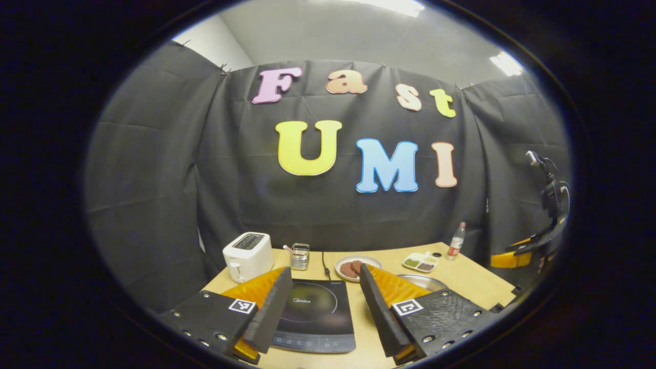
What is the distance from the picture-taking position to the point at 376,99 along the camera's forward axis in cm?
80.8

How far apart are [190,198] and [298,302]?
0.857 metres

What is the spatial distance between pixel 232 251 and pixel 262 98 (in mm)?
928

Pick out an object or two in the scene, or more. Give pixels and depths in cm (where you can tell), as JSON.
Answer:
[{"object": "cooktop", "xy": [314, 315]}, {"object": "bottle", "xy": [455, 240], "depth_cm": 61.4}, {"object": "toaster", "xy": [248, 254], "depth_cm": 46.5}]

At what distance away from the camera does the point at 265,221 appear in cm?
84.3

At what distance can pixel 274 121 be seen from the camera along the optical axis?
2.622 feet

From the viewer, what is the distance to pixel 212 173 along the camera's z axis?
2.606 feet

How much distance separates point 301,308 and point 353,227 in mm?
586

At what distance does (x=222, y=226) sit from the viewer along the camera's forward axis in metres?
0.820

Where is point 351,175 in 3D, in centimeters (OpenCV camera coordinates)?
(12.2, -7.7, 84.3)

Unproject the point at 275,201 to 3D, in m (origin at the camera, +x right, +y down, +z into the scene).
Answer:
(-0.279, 0.079, 0.838)

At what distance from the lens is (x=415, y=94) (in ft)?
2.673

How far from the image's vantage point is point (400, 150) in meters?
0.840

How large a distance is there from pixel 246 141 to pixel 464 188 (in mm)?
1464

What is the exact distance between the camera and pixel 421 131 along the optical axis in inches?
32.87
